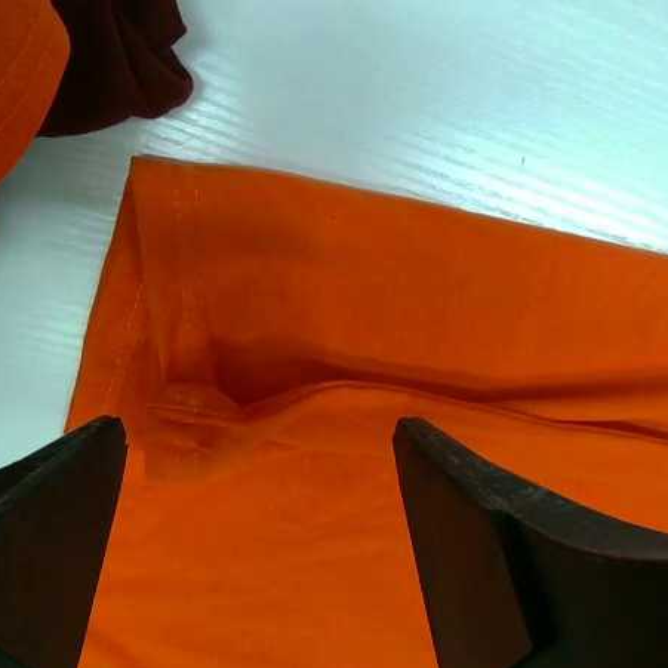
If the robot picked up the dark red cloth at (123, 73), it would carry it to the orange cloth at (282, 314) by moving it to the right in the frame.
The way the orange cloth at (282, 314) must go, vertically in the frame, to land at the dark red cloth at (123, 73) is up.
